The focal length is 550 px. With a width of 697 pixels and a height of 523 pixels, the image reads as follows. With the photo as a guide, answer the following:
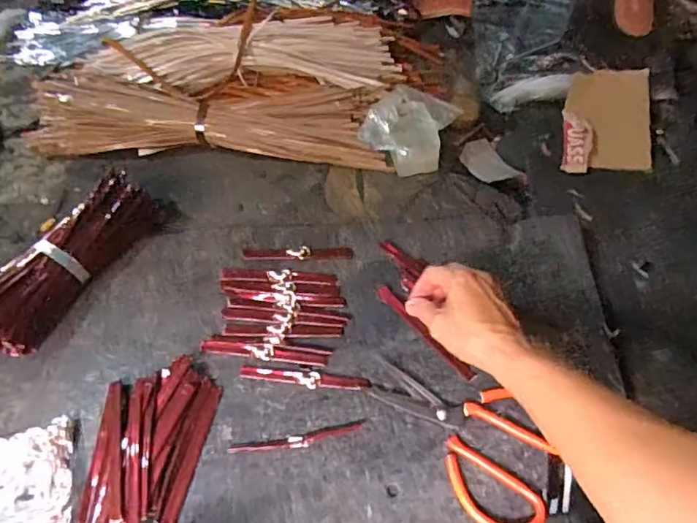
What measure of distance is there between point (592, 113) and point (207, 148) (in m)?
0.553

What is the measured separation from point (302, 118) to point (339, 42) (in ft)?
0.435

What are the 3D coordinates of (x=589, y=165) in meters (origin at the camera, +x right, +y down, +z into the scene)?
(0.334, -0.133, 0.765)

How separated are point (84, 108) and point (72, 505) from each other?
22.94 inches

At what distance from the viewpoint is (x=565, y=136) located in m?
0.784

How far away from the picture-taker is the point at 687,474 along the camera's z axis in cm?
31.3

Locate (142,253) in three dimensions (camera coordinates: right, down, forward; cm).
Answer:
(-25.8, -1.0, 69.3)

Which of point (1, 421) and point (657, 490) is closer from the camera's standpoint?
point (657, 490)

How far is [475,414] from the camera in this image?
0.572 metres

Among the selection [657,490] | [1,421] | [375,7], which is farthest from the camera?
[375,7]

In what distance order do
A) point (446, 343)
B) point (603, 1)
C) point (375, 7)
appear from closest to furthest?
point (446, 343) < point (603, 1) < point (375, 7)

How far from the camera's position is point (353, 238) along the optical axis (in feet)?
2.270

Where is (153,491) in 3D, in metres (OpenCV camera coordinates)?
(-0.190, 0.224, 0.537)

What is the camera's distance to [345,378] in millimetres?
604

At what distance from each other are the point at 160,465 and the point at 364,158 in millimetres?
479

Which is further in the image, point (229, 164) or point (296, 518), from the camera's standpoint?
point (229, 164)

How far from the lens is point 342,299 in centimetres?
65.2

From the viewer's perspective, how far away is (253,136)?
0.821m

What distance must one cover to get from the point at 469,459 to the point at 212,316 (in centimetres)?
32.5

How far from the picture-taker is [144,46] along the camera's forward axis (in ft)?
2.874

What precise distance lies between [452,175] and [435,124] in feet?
0.247

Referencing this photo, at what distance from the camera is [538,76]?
0.816 metres

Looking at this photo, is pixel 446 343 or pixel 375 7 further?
pixel 375 7
